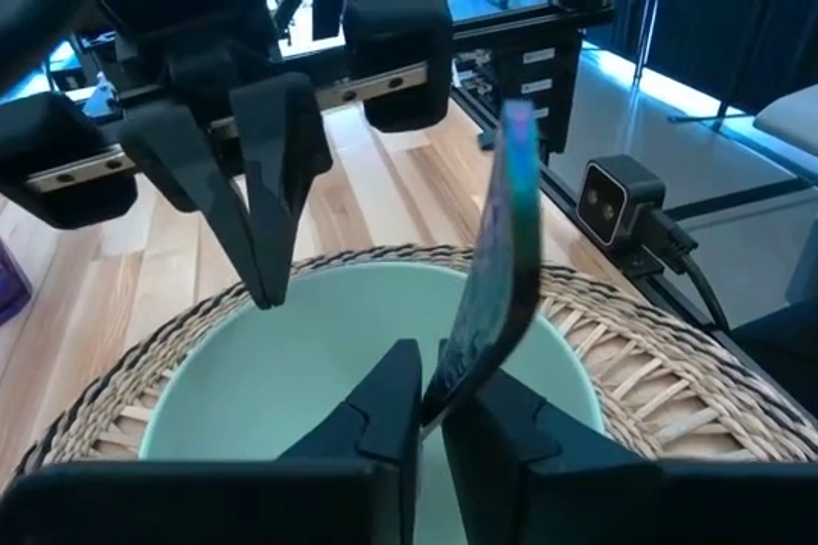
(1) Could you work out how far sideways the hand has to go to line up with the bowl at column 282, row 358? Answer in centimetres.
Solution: 5.9 cm to the left.
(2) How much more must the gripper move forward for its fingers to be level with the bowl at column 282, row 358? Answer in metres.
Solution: 0.108 m.
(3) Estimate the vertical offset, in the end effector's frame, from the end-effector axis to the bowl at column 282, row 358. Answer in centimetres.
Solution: 5.9 cm down.
